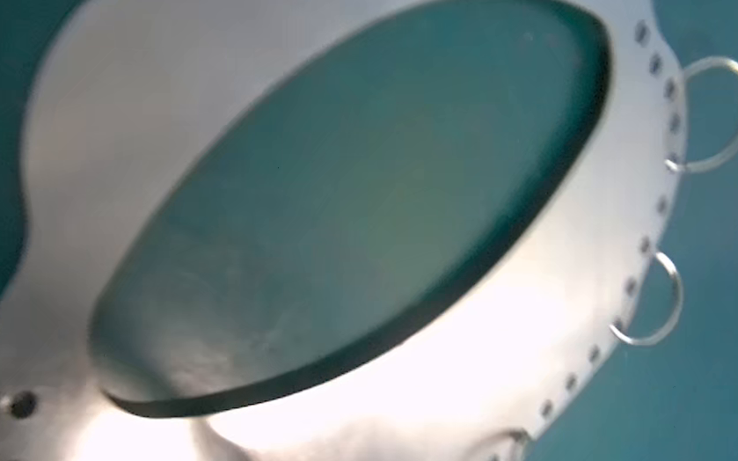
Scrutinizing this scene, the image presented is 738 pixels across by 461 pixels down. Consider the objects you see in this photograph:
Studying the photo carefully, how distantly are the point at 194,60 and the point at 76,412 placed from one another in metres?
0.047

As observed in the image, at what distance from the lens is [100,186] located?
71 mm

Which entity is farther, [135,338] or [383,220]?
[383,220]

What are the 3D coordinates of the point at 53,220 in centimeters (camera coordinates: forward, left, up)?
(6.7, 3.9, 0.1)

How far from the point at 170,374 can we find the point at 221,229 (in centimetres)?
2.2

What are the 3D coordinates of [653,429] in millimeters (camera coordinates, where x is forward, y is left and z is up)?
(213, -91, -63)

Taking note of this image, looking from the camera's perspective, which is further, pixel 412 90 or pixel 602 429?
pixel 602 429

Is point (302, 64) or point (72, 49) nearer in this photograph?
point (72, 49)

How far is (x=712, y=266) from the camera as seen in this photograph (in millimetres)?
207

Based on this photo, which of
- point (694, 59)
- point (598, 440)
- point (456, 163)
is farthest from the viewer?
point (598, 440)

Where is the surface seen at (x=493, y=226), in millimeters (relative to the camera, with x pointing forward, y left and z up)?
(129, -23, -1)

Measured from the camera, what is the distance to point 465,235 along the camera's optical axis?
0.405 feet

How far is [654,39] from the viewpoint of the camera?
0.149 metres

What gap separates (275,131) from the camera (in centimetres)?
8.8

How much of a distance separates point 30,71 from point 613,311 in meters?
0.149

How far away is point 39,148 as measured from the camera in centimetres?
6.5

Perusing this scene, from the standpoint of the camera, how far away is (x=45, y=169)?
0.216 feet

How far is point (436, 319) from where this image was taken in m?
0.121

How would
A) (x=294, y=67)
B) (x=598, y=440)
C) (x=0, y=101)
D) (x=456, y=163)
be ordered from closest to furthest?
1. (x=0, y=101)
2. (x=294, y=67)
3. (x=456, y=163)
4. (x=598, y=440)

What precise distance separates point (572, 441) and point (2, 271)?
0.160 m

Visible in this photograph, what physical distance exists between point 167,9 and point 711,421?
0.249m

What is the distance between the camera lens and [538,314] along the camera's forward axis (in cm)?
14.5
